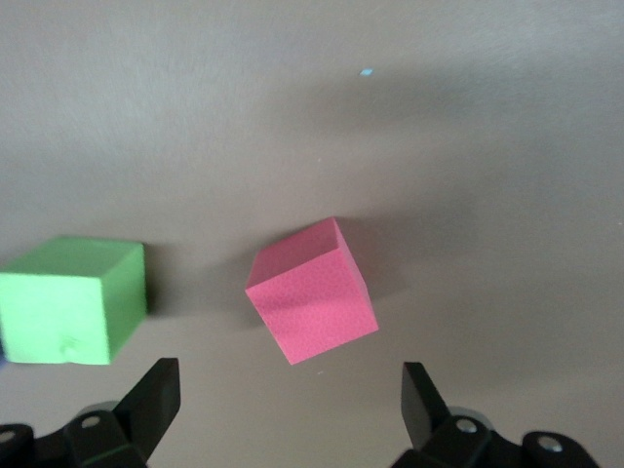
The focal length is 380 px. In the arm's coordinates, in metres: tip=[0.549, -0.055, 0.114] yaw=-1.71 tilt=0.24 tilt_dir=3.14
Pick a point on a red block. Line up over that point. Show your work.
Red block: at (313, 292)
Going straight down, the gripper lands at: (293, 311)
Gap right in the image ≈ 0.011 m
Gap up in the image ≈ 0.012 m
Image right, in the arm's axes = (cos(yaw), sin(yaw)) = (cos(-1.71), sin(-1.71)) = (-0.139, -0.990)
Image up, in the arm's axes = (-sin(yaw), cos(yaw)) = (0.990, -0.139)
Move = gap right × image right + gap up × image up = 0.011 × (-0.139, -0.990) + 0.012 × (0.990, -0.139) = (0.010, -0.013) m
Target = tip + move = (0.549, -0.055) + (0.010, -0.013) = (0.559, -0.068) m
Length of the move = √(0.010² + (-0.013)²) = 0.016 m
Lined up to begin with (within 0.02 m)? 0.016 < 0.02, so yes
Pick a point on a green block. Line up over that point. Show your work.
Green block: at (70, 301)
Going straight down, the gripper lands at: (293, 311)
Gap right in the image ≈ -0.128 m
Gap up in the image ≈ 0.010 m
Image right, in the arm's axes = (cos(yaw), sin(yaw)) = (cos(-1.71), sin(-1.71)) = (-0.139, -0.990)
Image up, in the arm's axes = (-sin(yaw), cos(yaw)) = (0.990, -0.139)
Move = gap right × image right + gap up × image up = -0.128 × (-0.139, -0.990) + 0.010 × (0.990, -0.139) = (0.028, 0.125) m
Target = tip + move = (0.549, -0.055) + (0.028, 0.125) = (0.577, 0.070) m
Length of the move = √(0.028² + 0.125²) = 0.128 m
Lined up to begin with (within 0.02 m)? 0.128 ≥ 0.02, so no
